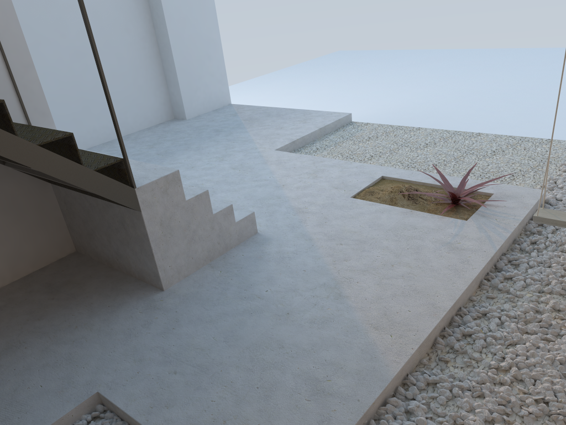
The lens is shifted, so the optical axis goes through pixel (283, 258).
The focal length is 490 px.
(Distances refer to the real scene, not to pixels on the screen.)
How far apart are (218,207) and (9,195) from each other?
1.47 meters

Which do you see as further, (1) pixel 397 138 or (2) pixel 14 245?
(1) pixel 397 138

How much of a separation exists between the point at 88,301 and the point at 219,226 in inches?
40.0

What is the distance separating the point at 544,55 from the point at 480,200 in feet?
34.9

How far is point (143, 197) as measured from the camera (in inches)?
116

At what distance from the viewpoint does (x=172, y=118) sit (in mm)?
7556

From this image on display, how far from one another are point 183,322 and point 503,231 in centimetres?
226

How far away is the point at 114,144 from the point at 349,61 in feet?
33.7

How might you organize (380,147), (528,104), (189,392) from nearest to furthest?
(189,392) → (380,147) → (528,104)

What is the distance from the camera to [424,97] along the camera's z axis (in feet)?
32.7

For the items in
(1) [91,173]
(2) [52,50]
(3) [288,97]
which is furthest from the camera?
(3) [288,97]

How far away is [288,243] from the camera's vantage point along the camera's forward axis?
3.62 meters

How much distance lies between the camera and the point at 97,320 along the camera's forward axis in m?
3.04

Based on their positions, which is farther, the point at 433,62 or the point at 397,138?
the point at 433,62

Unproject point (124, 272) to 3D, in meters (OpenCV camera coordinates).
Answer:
(-1.14, 0.10, 3.52)

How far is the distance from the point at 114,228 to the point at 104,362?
1.00 meters

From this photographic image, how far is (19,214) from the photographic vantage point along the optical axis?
11.6 ft

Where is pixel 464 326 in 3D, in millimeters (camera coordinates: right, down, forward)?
(1016, 378, 2732)

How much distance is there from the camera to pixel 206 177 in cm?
507

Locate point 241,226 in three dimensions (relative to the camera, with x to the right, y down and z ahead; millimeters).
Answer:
(-314, -245, 3667)

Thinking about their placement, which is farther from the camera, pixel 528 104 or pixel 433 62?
pixel 433 62

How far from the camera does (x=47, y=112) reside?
3.50 m

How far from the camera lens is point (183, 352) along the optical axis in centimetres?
267
